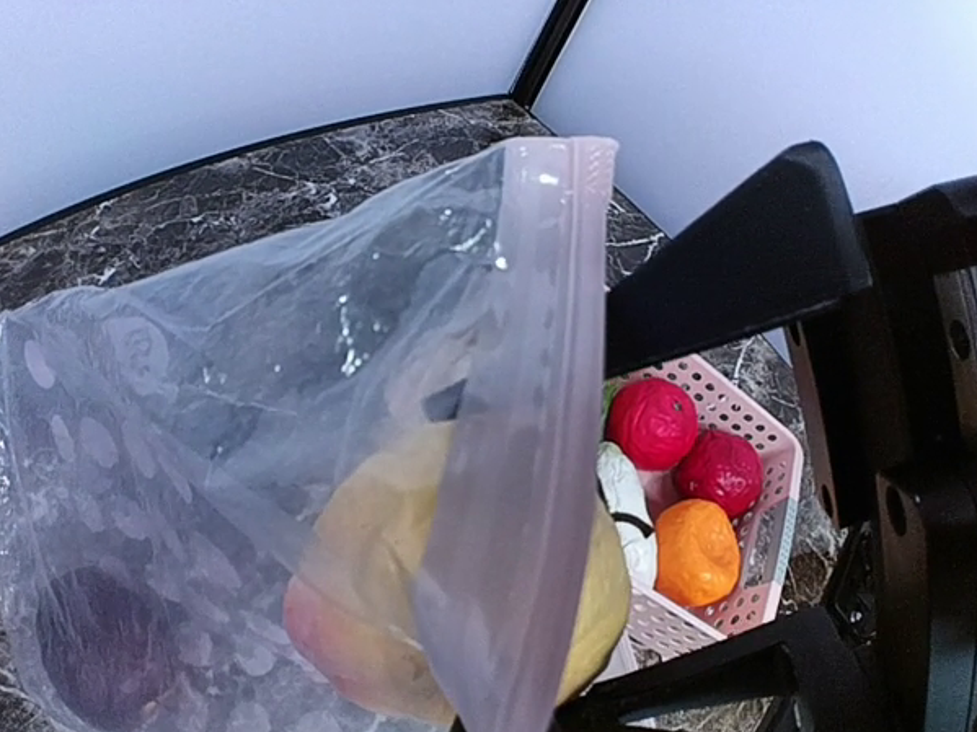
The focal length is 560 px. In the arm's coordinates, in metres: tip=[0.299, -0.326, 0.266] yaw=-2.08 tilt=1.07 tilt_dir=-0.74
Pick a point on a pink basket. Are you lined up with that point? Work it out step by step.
Pink basket: at (663, 628)
Spot straight below the gripper: (338, 707)
Offset right in the picture ≈ 0.196 m
Offset up in the picture ≈ 0.051 m
Picture right, in the arm's axes = (cos(yaw), sin(yaw)) = (cos(-2.08), sin(-2.08)) = (-0.487, -0.873)
Picture up, in the arm's axes = (-sin(yaw), cos(yaw)) = (0.873, -0.487)
Move = offset right × picture right + offset up × picture up = 0.196 × (-0.487, -0.873) + 0.051 × (0.873, -0.487) = (-0.051, -0.196) m
Goal = tip + move = (0.299, -0.326) + (-0.051, -0.196) = (0.248, -0.522) m
Distance to move = √((-0.051)² + (-0.196)²) = 0.203 m
Lined up (within 0.02 m)? 0.203 ≥ 0.02, so no
